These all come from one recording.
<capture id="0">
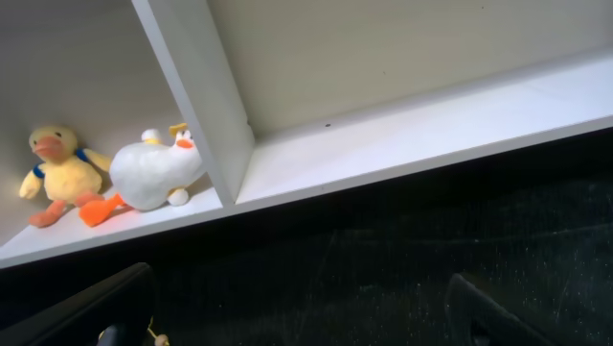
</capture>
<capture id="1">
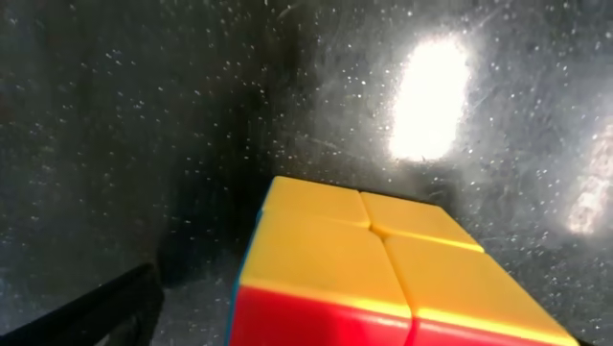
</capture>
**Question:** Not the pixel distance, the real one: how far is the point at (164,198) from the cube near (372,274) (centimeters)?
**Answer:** 6.9 centimeters

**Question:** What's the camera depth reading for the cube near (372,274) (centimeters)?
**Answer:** 5.5 centimeters

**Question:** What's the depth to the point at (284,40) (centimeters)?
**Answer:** 8.3 centimeters

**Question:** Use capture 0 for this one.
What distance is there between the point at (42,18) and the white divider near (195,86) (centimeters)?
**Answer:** 25.6 centimeters

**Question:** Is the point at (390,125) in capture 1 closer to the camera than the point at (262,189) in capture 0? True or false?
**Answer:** true

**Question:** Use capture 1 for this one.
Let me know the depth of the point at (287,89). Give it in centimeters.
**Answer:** 8.6 centimeters

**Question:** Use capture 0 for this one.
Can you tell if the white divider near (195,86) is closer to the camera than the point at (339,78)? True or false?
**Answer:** true

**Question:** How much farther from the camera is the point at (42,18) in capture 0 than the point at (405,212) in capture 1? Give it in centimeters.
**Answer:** 29.7 centimeters

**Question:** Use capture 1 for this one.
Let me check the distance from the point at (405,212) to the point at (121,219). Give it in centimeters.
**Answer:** 8.6 centimeters

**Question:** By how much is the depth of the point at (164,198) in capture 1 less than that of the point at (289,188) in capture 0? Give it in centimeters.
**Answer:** 22.5 centimeters

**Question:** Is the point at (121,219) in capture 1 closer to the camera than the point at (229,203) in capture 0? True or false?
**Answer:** true

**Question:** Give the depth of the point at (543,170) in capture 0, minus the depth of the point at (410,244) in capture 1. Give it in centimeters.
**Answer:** 31.0 centimeters

